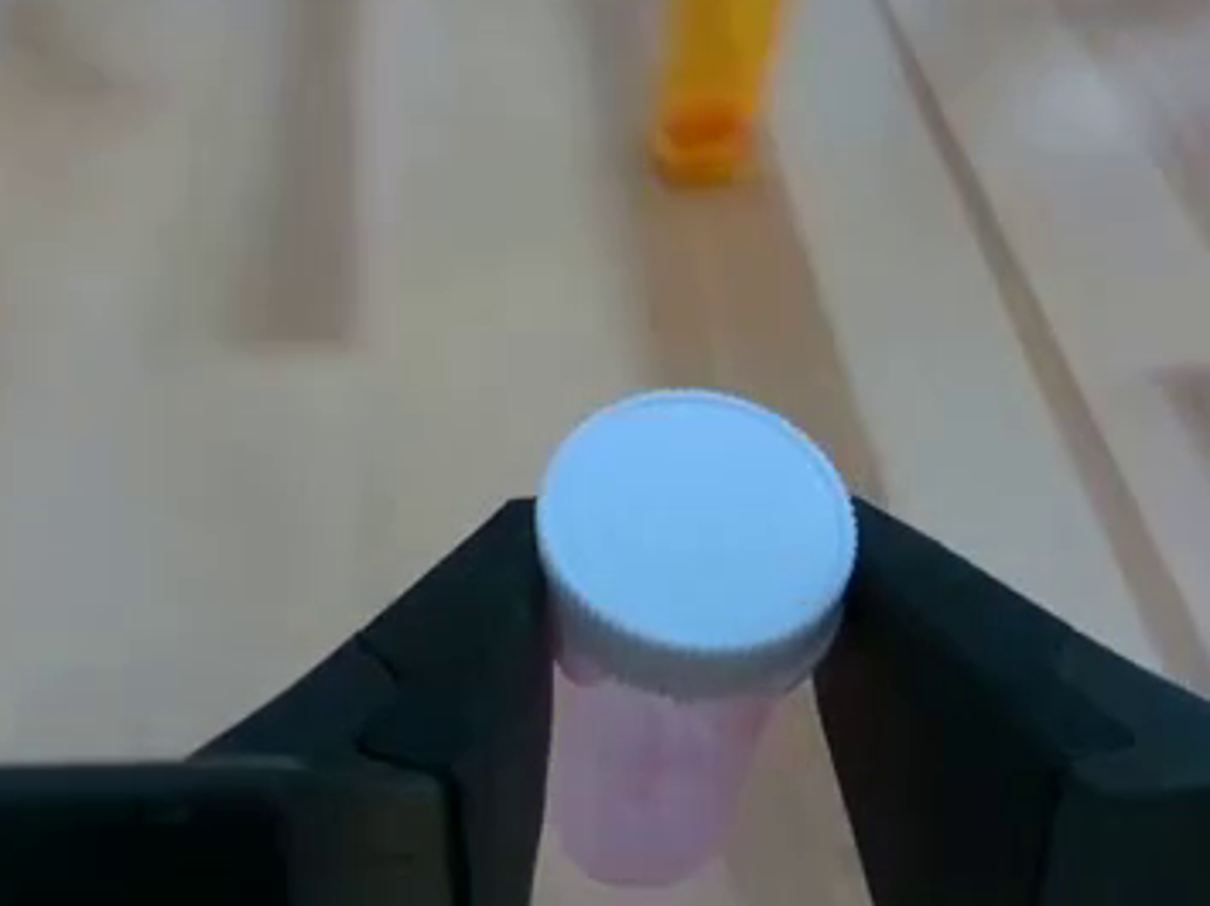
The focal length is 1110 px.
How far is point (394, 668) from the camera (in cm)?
7.0
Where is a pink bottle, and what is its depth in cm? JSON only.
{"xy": [692, 497], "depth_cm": 9.2}
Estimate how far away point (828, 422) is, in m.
0.196
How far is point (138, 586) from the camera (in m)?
0.166
